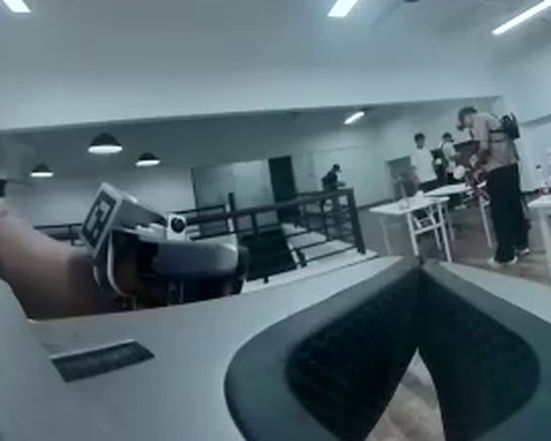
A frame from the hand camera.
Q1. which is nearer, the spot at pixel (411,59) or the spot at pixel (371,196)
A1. spot at pixel (411,59)

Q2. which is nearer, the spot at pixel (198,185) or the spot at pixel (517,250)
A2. spot at pixel (517,250)

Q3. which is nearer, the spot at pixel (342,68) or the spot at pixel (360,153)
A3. spot at pixel (342,68)

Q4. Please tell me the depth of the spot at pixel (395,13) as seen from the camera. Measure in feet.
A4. 12.0

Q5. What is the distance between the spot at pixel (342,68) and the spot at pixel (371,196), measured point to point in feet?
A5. 10.9

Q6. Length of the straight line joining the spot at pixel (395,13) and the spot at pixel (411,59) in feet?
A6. 2.9

